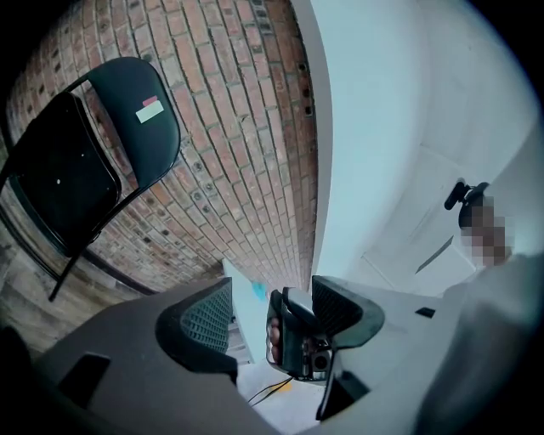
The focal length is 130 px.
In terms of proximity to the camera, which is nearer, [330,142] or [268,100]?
[268,100]

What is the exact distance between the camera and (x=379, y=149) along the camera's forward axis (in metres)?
0.586

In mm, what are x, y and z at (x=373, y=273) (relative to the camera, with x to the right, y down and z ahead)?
(2161, 1258, 2174)

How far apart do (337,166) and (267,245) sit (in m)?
0.648

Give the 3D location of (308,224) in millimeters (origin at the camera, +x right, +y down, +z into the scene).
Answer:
(281, 74, 950)

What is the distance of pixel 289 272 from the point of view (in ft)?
4.425

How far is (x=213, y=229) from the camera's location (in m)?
0.605

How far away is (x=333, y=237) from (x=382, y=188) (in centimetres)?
64.1

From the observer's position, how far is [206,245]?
2.100ft

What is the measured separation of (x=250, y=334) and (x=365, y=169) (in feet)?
3.538

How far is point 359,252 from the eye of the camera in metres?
1.957

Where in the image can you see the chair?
(84,161)

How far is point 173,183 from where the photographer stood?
1.332 ft

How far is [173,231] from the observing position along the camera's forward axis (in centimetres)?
50.8

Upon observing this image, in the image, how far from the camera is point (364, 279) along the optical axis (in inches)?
99.77

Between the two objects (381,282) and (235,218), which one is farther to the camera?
(381,282)

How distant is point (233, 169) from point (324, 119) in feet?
1.336

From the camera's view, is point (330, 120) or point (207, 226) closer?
point (330, 120)
